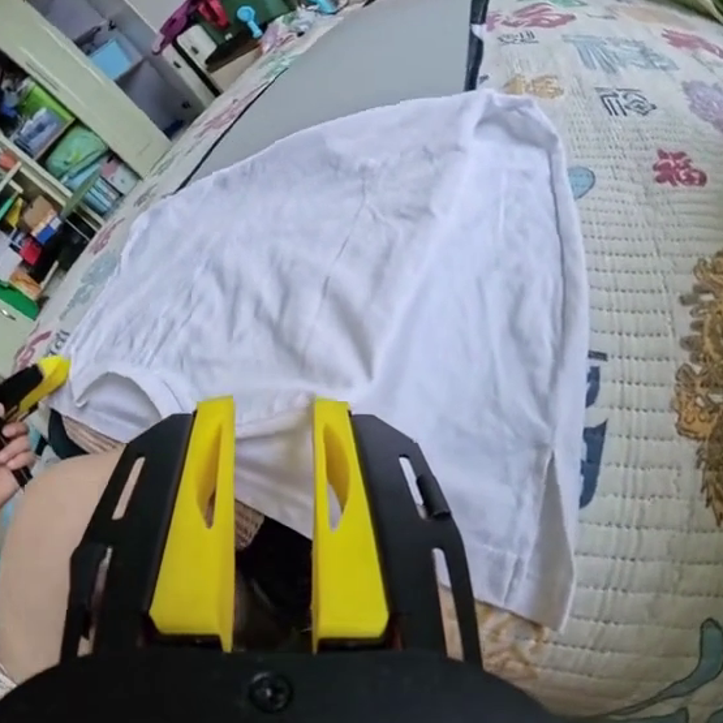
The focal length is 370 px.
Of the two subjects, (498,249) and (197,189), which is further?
(197,189)

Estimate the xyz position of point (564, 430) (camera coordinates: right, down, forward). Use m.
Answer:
(0.162, 0.048, 0.272)

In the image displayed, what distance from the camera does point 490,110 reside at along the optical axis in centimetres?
50.7

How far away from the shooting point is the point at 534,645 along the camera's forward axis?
0.22 metres

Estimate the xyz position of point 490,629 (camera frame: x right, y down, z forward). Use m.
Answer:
(0.111, 0.197, 0.234)

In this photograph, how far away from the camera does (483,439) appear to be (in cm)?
29.4

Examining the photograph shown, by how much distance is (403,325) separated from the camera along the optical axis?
1.186 ft

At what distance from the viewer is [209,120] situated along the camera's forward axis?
1434 millimetres

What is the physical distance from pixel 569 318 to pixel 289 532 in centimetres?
33.6

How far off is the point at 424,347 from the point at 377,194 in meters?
0.23

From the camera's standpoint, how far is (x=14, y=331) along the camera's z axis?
270.6cm

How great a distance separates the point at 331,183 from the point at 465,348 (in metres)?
0.34

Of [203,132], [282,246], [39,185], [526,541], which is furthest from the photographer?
[39,185]

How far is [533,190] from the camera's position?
41.8cm

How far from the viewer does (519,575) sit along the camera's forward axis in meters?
0.24

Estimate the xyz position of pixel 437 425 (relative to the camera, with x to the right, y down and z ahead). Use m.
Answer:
(0.065, 0.052, 0.312)

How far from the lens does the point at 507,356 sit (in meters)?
0.32

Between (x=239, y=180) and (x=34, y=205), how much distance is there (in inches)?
158.43

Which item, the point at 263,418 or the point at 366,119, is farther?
the point at 366,119

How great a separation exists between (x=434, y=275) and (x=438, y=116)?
0.27 metres

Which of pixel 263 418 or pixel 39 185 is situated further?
pixel 39 185

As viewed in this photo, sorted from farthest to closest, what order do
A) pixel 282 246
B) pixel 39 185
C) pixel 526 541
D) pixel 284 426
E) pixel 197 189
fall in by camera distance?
1. pixel 39 185
2. pixel 197 189
3. pixel 282 246
4. pixel 284 426
5. pixel 526 541

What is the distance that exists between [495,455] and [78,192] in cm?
402.8
